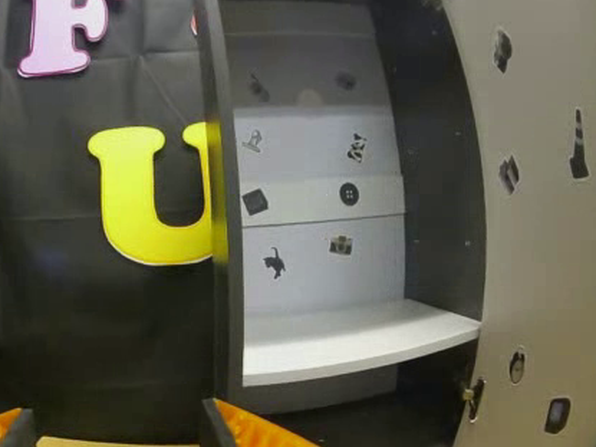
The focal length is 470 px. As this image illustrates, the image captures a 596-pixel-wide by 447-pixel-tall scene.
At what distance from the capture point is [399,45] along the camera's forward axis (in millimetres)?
804

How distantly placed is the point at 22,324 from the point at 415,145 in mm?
922

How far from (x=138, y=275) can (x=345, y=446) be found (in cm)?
58.7

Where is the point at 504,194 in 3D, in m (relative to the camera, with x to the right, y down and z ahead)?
(0.289, -0.035, 0.576)

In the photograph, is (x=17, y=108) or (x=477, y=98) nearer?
(x=477, y=98)

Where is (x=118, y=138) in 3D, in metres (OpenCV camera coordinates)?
(-0.392, -0.215, 0.936)

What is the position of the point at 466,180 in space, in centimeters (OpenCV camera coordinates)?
(27.0, -6.6, 68.2)

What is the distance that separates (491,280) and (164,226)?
0.670 meters

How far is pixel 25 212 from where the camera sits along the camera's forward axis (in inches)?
34.71

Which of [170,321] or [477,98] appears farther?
[170,321]

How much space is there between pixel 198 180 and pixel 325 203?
31.0cm

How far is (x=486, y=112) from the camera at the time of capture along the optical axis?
592mm

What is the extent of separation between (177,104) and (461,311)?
0.779 meters

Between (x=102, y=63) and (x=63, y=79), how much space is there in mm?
107

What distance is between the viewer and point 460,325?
0.637 meters

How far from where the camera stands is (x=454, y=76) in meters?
0.657

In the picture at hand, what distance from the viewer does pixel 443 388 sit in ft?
2.407

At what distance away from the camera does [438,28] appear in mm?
660

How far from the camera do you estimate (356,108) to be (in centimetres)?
87.3

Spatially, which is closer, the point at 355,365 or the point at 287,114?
the point at 355,365

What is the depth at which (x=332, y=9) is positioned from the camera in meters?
0.874
